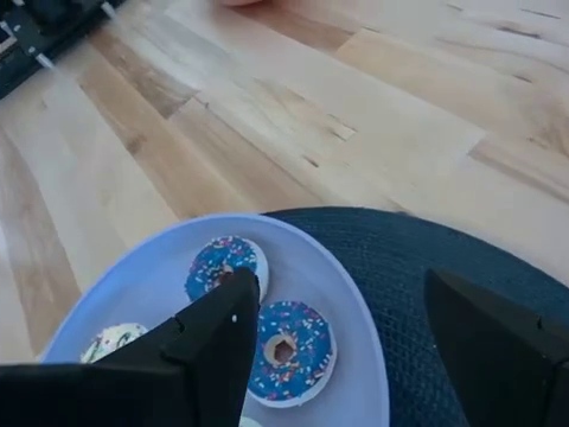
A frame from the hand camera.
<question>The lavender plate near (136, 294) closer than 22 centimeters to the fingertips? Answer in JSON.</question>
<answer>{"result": true}</answer>
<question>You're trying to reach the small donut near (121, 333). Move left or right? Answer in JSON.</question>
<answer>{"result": "left"}</answer>
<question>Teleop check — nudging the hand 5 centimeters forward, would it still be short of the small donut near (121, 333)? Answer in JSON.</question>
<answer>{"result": true}</answer>
